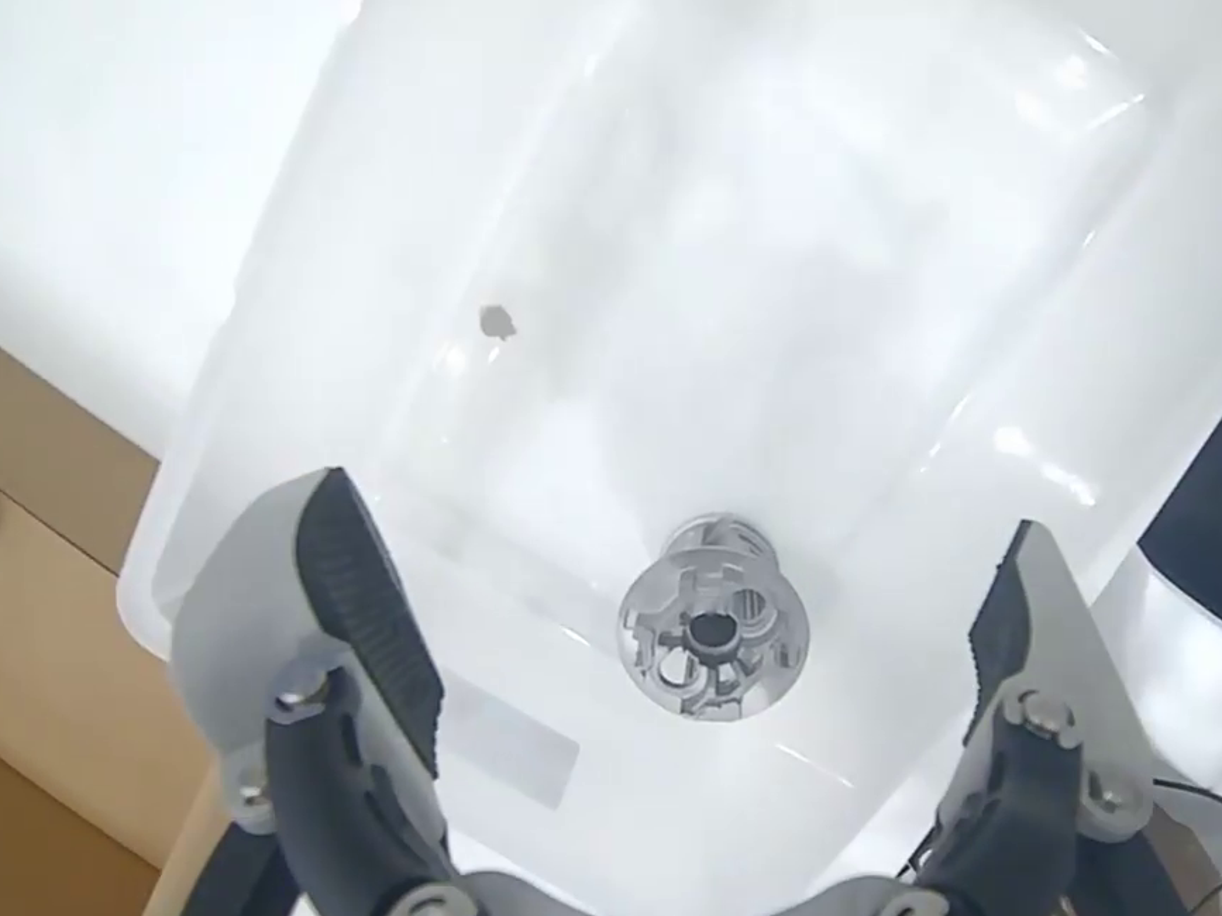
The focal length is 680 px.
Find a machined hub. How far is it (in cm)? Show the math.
Pixel: (709, 623)
Opposite edges: (647, 695), (778, 565)
Size in the image = √((778 - 647)² + (695 - 565)²) = 185 px
Actual size ≈ 5.1 cm
Depth = focal length · actual size / size in the image = 680 · 5.1 / 185 = 18.7 cm
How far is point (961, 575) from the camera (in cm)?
23.6
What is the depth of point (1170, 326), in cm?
20.7
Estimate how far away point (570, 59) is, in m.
0.205
